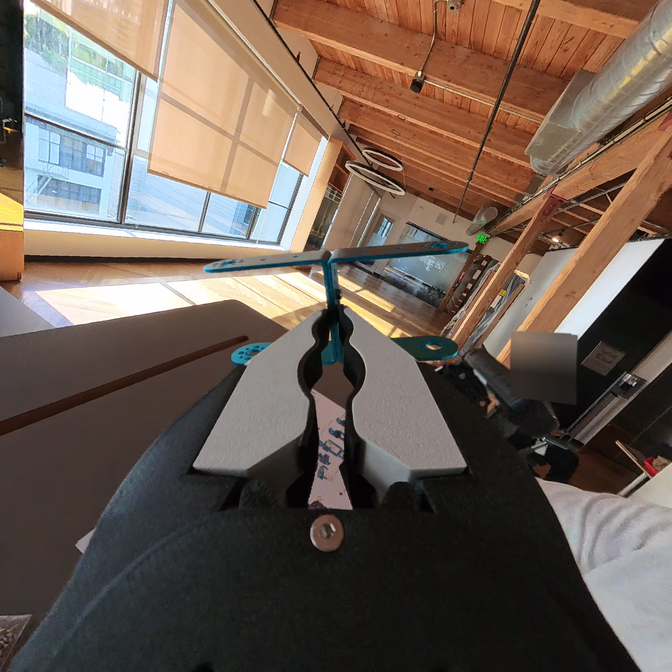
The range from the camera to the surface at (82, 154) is 276 centimeters.
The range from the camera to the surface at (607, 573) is 34 centimeters.
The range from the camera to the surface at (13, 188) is 200 centimeters.
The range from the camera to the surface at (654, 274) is 366 centimeters.
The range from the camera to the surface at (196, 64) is 302 centimeters.
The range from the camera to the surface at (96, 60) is 250 centimeters.
